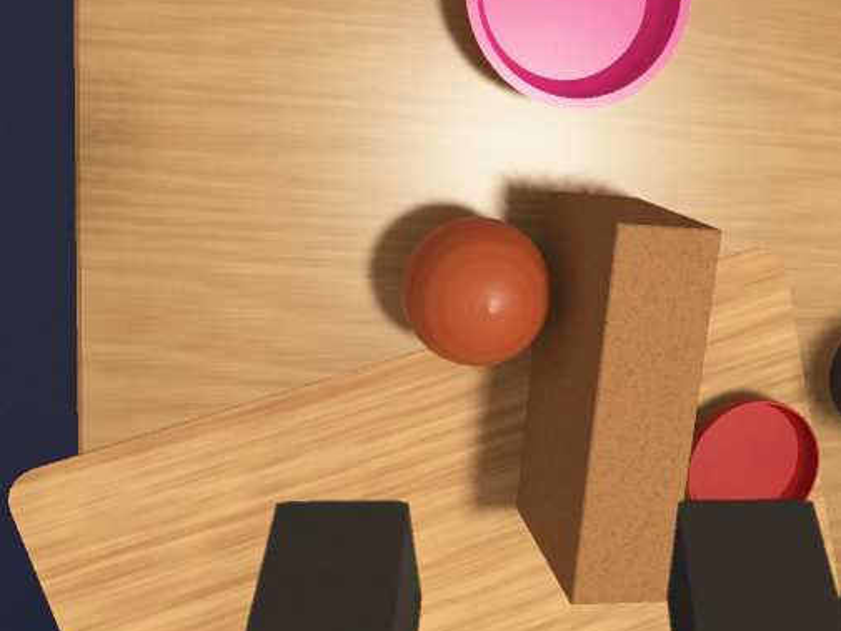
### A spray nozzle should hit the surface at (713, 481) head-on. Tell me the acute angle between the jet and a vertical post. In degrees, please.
0

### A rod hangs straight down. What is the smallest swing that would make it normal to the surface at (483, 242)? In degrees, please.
53

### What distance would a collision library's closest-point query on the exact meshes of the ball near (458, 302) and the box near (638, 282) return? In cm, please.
0.5

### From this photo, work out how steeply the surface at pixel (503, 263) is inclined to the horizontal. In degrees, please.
35

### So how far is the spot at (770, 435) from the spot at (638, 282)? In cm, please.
15.6

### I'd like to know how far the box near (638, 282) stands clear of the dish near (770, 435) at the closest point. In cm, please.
3.4

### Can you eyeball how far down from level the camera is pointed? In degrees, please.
73

